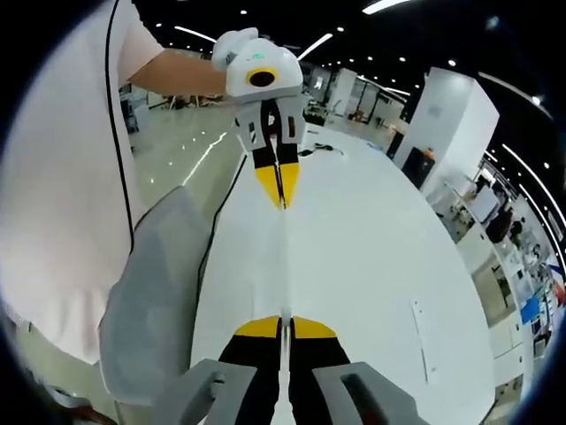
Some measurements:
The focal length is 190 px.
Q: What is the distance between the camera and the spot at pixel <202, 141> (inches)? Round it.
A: 120 in
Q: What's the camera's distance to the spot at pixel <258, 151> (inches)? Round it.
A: 7 in
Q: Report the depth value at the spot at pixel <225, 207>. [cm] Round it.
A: 55 cm
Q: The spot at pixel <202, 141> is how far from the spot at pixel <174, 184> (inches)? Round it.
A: 58 in
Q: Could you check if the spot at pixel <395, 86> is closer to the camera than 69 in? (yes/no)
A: No
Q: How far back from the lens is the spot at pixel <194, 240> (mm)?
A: 413 mm
